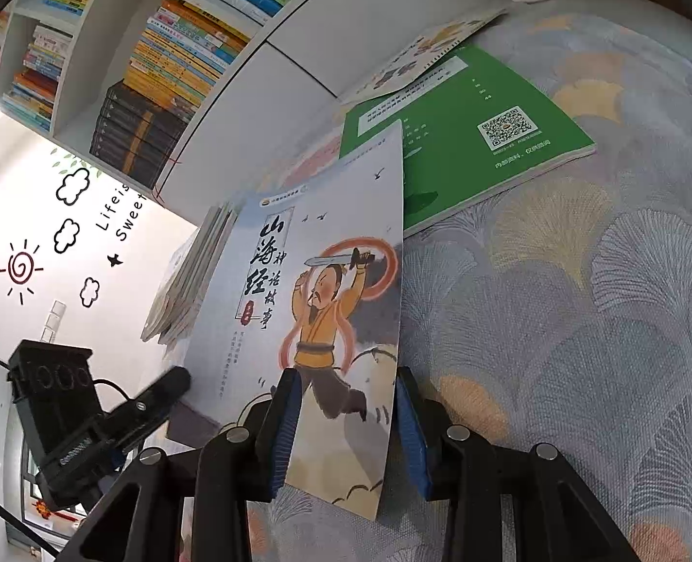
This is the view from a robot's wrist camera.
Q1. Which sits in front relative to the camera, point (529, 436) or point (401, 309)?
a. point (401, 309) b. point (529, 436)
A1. b

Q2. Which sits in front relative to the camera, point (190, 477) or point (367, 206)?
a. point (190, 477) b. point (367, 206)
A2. a

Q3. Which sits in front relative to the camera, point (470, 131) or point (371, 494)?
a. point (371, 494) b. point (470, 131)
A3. a

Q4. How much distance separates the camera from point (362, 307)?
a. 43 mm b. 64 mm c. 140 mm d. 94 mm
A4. c

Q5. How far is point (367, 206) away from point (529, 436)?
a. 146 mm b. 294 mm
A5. a

